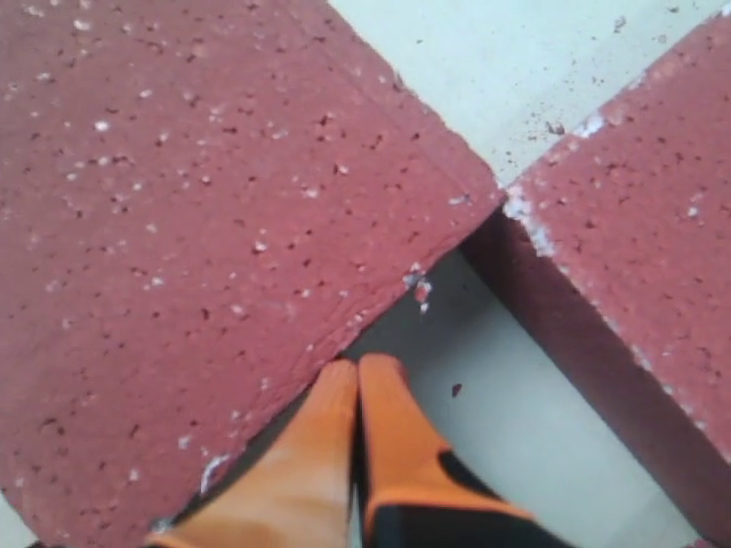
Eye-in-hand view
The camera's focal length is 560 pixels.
What's the depth of the back brick @ (651, 250) in this frame in centimetres? Leave out the unit.
Answer: 12.3
Estimate the camera's range to the surface at (656, 448). (in centimetres) Leave out the unit.
Answer: 14.3
Looking at this photo, is the surface at (438, 480) or the surface at (560, 174) farther from where the picture was taken?
Answer: surface at (560, 174)
What's the range from the camera to the surface at (729, 238) in centimetres? Leave out the unit.
Answer: 12.4
Guess how far the surface at (74, 513) is from the lens. (in centimetres) Leave out the unit.
Answer: 10.7
Could you check if the surface at (158, 233) is closer to the camera than 9 cm?
Answer: No
Any idea how far the back brick @ (651, 250) is from the surface at (63, 281) in centimetres? Leave out the unit.
Answer: 12.3
what is distance of the surface at (63, 281) to the camera
(in centimetres) Leave out the unit.
Answer: 11.4
